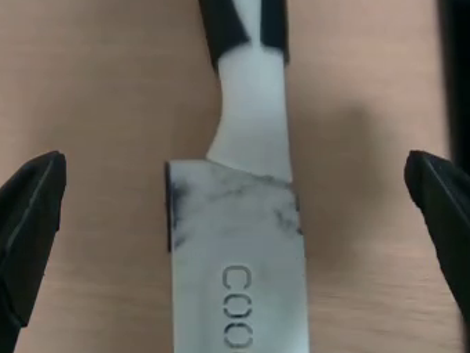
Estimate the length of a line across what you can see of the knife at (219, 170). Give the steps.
Real size ≈ 4.6 cm
Endpoints: (166, 173), (291, 167)
Size in pixels = √((291 - 166)² + (173 - 167)²) = 125 px
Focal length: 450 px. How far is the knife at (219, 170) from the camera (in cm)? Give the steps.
Distance from the camera = focal length × real size / size in pixels = 450 × 4.6 / 125 = 16.6 cm
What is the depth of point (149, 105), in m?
0.185
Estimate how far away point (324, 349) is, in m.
0.164
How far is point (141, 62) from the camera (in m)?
0.189
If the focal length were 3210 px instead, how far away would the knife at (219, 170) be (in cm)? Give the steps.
Distance from the camera = focal length × real size / size in pixels = 3210 × 4.6 / 125 = 118.1 cm
